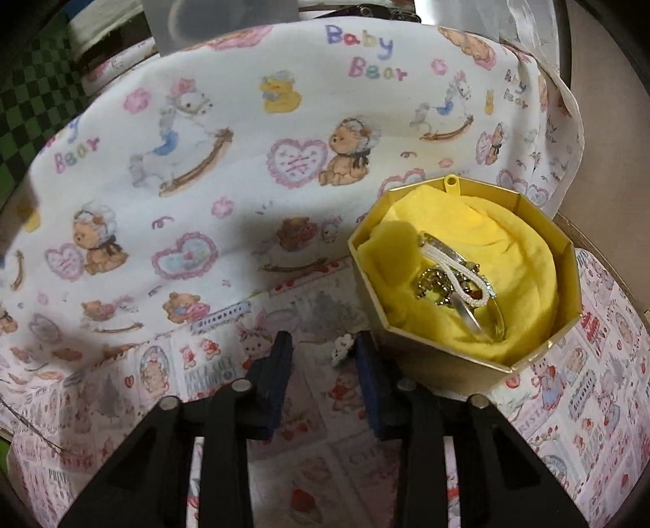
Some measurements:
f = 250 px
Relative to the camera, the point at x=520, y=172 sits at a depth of fourteen centimetres.
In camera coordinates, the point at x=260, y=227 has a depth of twelve centimetres.
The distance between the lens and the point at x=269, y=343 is thirteen centimetres.
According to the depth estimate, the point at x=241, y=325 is fourteen centimetres from the camera.
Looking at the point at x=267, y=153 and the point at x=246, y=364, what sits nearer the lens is the point at x=267, y=153.
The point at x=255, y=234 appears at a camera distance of thirteen centimetres.
